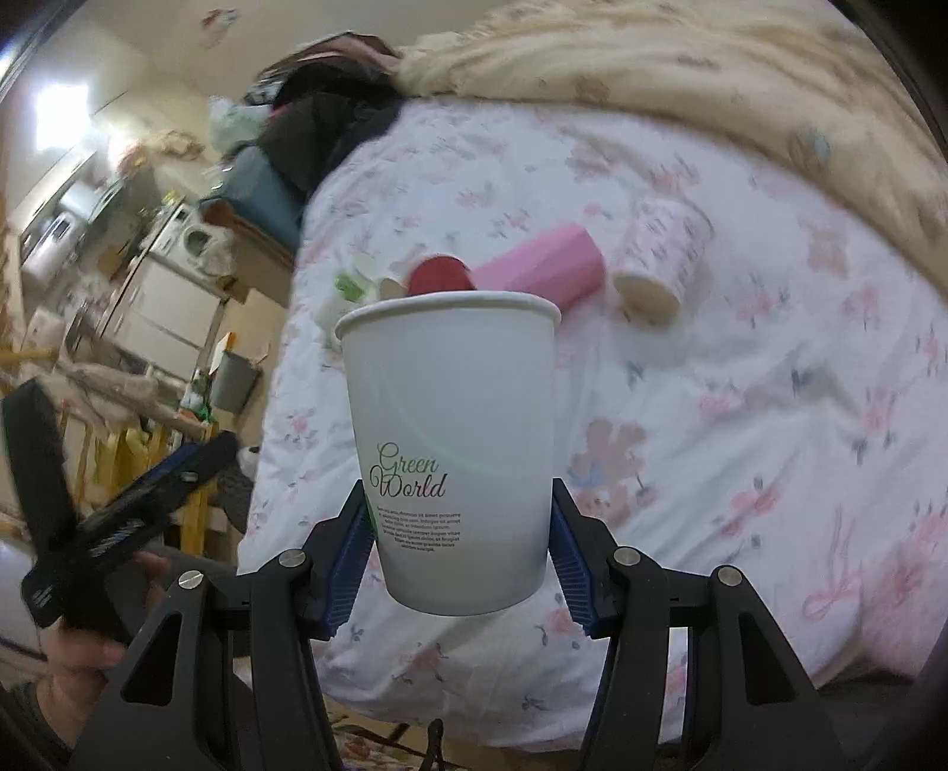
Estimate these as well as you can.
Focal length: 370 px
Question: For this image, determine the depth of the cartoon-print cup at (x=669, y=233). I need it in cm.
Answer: 19.4cm

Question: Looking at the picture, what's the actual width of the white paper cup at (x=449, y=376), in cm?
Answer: 5.2cm

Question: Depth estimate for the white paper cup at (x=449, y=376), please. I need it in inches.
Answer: 3.2in

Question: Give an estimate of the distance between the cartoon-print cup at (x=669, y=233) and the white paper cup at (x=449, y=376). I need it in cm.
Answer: 20.6cm

